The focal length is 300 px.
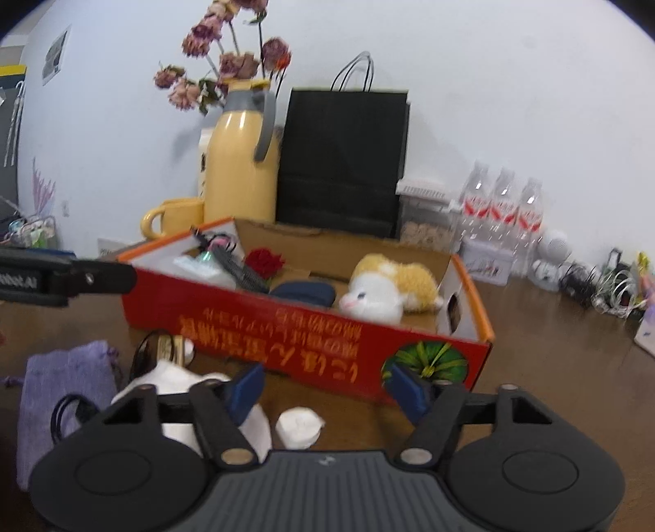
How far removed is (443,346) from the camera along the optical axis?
0.595 ft

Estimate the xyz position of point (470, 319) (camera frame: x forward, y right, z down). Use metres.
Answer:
(0.227, 0.115, 0.020)

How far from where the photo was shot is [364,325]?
19.0 cm

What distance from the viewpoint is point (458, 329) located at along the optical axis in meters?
0.26

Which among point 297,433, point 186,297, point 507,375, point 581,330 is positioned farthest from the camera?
point 581,330

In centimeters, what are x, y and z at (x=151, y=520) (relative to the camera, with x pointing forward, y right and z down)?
(3.3, -2.9, 3.7)

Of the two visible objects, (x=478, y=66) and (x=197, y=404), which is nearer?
(x=197, y=404)

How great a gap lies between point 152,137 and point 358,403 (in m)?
1.04

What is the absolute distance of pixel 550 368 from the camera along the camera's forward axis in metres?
0.27

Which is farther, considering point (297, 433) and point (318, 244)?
point (318, 244)

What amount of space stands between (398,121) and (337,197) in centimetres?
19.4

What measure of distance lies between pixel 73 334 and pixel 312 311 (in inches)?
10.30

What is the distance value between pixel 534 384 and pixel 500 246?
0.40 meters

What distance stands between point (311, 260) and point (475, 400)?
36.1 centimetres

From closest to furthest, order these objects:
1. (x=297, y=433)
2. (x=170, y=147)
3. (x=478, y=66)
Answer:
(x=297, y=433), (x=478, y=66), (x=170, y=147)

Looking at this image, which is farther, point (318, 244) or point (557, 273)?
point (557, 273)

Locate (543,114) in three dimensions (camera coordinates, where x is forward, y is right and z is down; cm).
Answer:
(45.6, 47.7, -40.2)

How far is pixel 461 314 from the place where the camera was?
26.0 centimetres

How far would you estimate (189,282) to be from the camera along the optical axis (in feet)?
0.70

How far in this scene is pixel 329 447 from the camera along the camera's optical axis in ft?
0.58

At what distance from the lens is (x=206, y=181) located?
509mm

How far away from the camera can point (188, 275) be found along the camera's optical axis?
24.1 centimetres

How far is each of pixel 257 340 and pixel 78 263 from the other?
137mm
